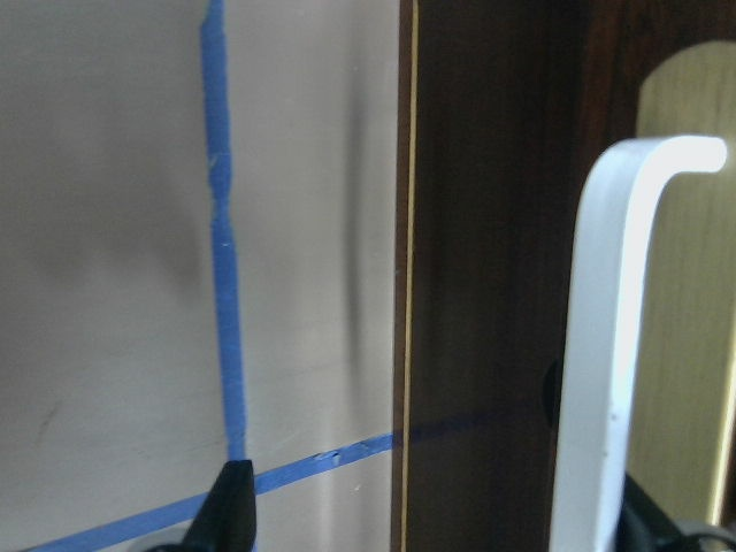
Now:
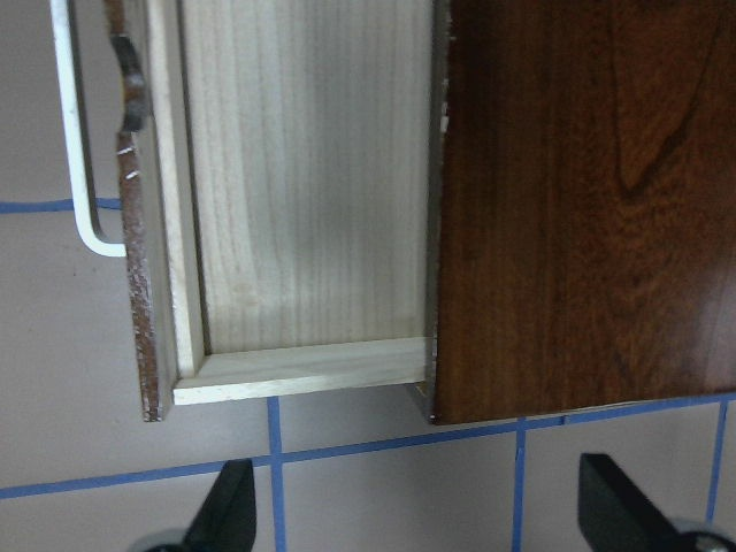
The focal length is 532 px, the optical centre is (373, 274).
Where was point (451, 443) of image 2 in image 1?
out of view
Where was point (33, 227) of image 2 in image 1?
out of view
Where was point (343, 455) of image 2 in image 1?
out of view
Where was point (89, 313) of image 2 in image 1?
out of view
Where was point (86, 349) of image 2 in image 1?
out of view
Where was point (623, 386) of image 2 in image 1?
out of view
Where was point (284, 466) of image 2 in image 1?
out of view
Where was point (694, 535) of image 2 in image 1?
on the gripper
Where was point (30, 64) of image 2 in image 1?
out of view
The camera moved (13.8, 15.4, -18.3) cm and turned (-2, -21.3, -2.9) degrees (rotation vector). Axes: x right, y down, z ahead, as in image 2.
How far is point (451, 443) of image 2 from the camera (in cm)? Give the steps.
Same point in image 1: out of view, so can't triangulate
Depth: about 52.8 cm
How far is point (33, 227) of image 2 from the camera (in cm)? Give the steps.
Same point in image 1: out of view, so can't triangulate
Depth: about 41.6 cm
